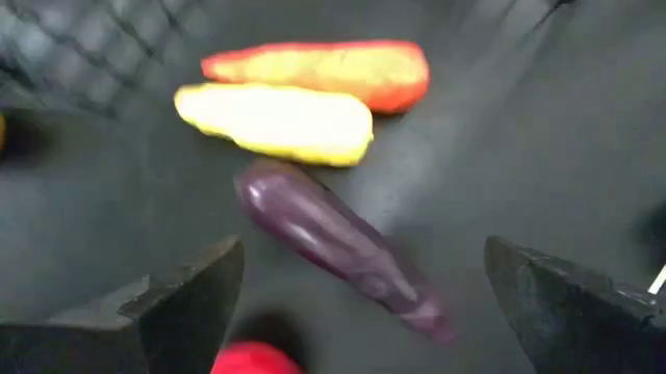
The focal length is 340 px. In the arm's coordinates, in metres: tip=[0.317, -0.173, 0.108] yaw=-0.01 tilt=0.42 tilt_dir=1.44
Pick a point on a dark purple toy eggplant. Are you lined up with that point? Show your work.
Dark purple toy eggplant: at (338, 244)
Where the gripper would land: (348, 234)
Gap right in the picture: about -0.005 m
Gap up in the picture: about -0.005 m
Picture right, in the arm's axes = (cos(yaw), sin(yaw)) = (cos(-0.01), sin(-0.01)) = (1.000, -0.010)
Picture up, in the arm's axes = (-sin(yaw), cos(yaw)) = (0.010, 1.000)
Move = gap right * picture right + gap up * picture up = -0.005 * (1.000, -0.010) + (-0.005) * (0.010, 1.000) = (-0.005, -0.005) m
Goal = tip + move = (0.317, -0.173) + (-0.005, -0.005) = (0.312, -0.178) m
Distance to move = sqrt((-0.005)^2 + (-0.005)^2) = 0.007 m
Lined up (within 0.02 m)? 0.007 < 0.02, so yes
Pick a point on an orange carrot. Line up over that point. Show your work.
Orange carrot: at (324, 71)
Where the gripper would land: (348, 234)
Gap right in the picture: about -0.012 m
Gap up in the picture: about 0.096 m
Picture right, in the arm's axes = (cos(yaw), sin(yaw)) = (cos(-0.01), sin(-0.01)) = (1.000, -0.010)
Picture up, in the arm's axes = (-sin(yaw), cos(yaw)) = (0.010, 1.000)
Move = gap right * picture right + gap up * picture up = -0.012 * (1.000, -0.010) + 0.096 * (0.010, 1.000) = (-0.011, 0.096) m
Goal = tip + move = (0.317, -0.173) + (-0.011, 0.096) = (0.306, -0.077) m
Distance to move = sqrt((-0.011)^2 + 0.096^2) = 0.097 m
Already lined up (within 0.02 m)? 0.097 >= 0.02, so no
